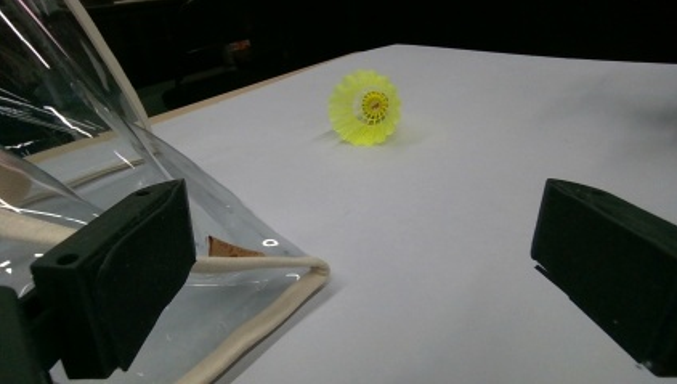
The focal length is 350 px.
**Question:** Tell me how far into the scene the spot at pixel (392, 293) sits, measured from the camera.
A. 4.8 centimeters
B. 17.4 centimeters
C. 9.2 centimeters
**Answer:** B.

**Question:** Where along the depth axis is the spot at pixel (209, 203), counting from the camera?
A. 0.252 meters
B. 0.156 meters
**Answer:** A.

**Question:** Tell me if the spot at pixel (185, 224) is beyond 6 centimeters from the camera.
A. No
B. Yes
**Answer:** B.

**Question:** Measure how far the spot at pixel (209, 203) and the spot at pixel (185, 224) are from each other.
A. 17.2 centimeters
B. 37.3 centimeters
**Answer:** A.

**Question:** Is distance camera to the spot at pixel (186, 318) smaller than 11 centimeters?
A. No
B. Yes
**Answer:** A.

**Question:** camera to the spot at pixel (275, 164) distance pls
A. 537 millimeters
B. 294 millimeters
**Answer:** B.

